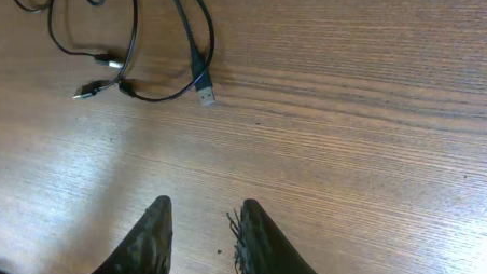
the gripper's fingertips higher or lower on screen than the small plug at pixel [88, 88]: lower
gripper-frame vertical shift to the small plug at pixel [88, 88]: down 8.7 centimetres
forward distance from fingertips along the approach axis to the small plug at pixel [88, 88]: 26.9 centimetres
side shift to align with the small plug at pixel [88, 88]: left 13.1 centimetres
